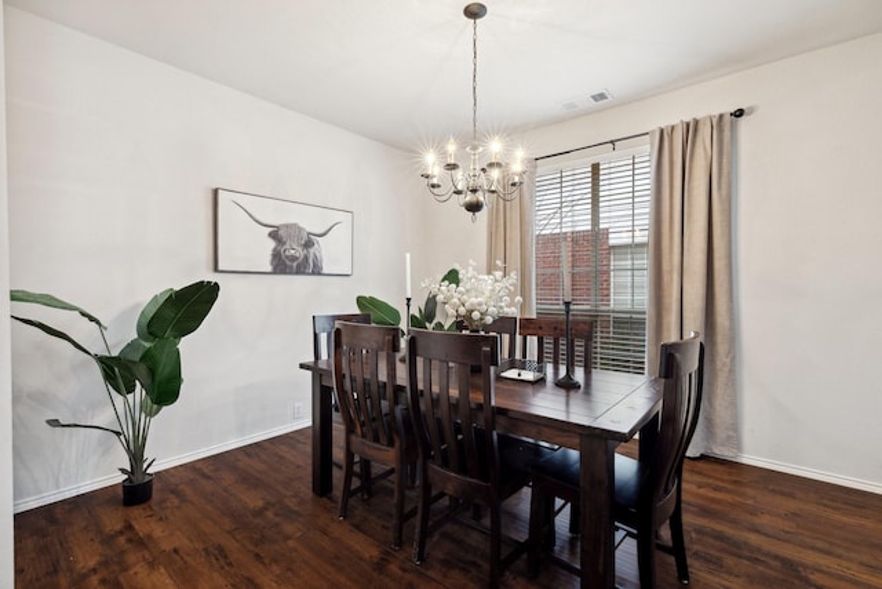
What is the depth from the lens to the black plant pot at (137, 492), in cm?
243.8
